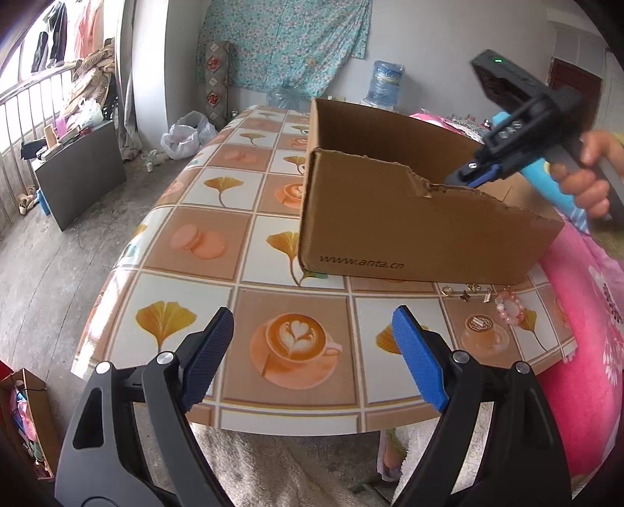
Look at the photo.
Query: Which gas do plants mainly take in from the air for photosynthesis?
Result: Carbon dioxide
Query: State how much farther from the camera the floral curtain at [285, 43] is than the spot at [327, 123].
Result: 104.4 centimeters
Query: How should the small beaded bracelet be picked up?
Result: Gently pinch it by the beads
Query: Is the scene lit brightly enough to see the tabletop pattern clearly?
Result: Yes, it's bright and clear
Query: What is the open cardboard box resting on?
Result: The table with the tile-like pattern
